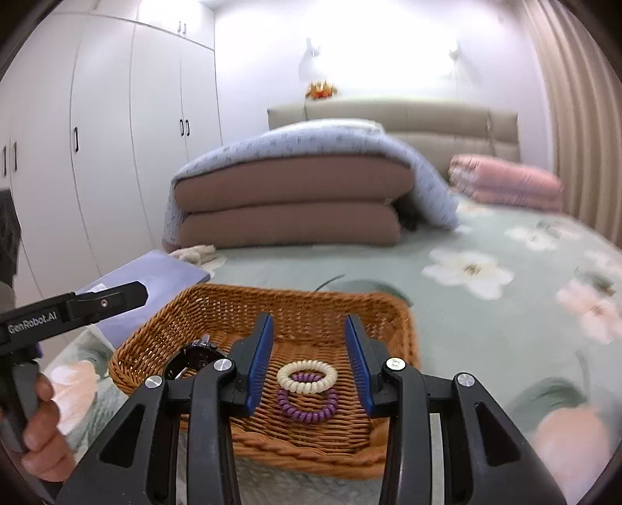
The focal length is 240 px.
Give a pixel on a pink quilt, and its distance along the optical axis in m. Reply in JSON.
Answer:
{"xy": [505, 183], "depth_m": 0.796}

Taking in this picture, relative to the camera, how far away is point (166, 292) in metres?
0.383

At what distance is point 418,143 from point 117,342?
1697 mm

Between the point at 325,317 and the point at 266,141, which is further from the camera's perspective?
the point at 266,141

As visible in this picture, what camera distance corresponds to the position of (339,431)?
6.26 inches

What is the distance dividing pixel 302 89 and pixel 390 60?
72.0cm

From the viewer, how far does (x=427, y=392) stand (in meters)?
0.062

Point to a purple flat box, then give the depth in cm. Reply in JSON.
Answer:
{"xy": [156, 284], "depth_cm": 39.1}

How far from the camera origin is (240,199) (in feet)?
1.855

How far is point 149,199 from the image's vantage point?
1136 millimetres

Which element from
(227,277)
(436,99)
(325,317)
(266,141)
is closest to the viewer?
(325,317)

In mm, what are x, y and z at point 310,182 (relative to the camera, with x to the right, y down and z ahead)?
(1, -174, 529)

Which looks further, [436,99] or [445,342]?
[436,99]

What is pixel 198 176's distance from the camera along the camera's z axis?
56.1 centimetres

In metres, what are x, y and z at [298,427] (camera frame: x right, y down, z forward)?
(-0.010, 0.145, 0.168)

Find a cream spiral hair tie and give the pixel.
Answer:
(307, 376)

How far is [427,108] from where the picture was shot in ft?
3.975

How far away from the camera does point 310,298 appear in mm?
268

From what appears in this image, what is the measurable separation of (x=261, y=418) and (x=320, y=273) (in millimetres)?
304

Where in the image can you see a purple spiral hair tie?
[307,408]

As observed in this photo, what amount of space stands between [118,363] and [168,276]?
10.78 inches

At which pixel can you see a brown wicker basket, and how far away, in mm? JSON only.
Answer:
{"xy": [404, 323], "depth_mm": 204}
